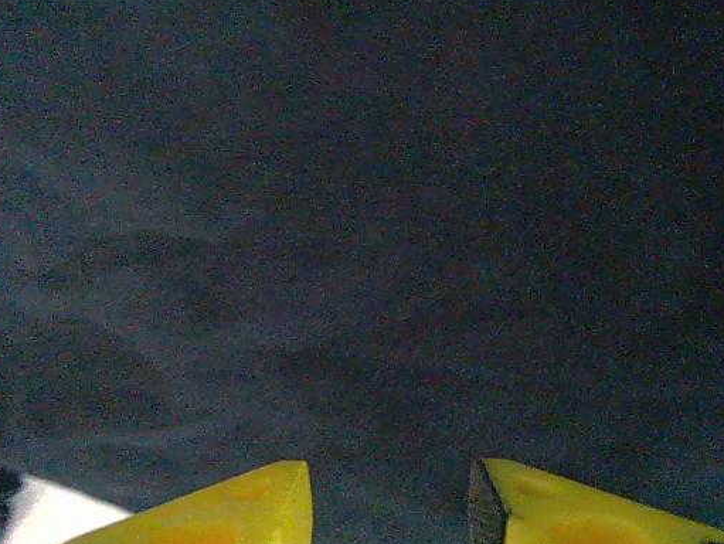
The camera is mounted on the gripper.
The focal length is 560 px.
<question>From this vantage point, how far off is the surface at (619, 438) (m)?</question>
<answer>0.112 meters</answer>
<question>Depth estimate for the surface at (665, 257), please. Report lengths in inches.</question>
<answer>3.8 inches</answer>
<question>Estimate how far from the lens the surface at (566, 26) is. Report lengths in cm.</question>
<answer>9.4 centimeters</answer>
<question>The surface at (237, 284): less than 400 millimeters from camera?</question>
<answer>yes</answer>
